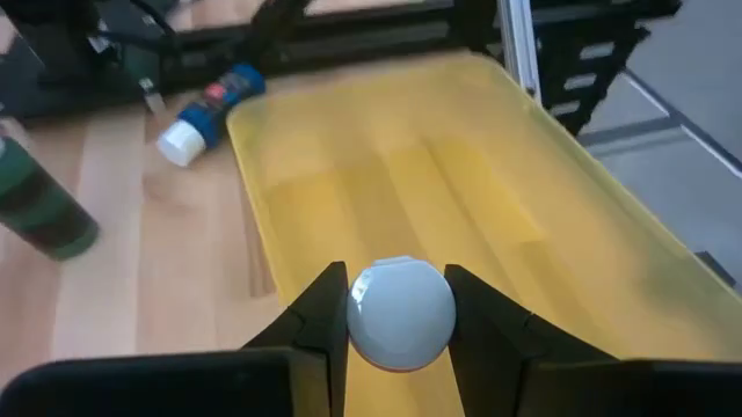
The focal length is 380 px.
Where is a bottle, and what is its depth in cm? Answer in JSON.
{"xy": [197, 131], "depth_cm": 27.1}
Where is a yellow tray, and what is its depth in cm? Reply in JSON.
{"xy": [408, 160], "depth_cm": 29.2}
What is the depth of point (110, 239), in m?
0.243
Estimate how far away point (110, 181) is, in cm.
27.2
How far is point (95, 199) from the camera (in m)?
0.262
